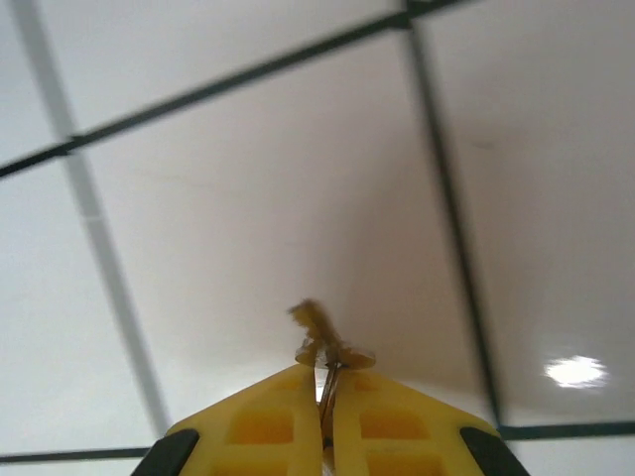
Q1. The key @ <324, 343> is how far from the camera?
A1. 10.3 centimetres

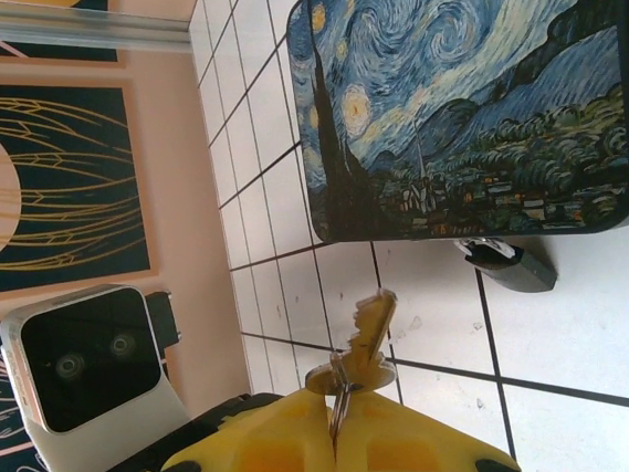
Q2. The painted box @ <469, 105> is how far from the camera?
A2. 14.1 centimetres

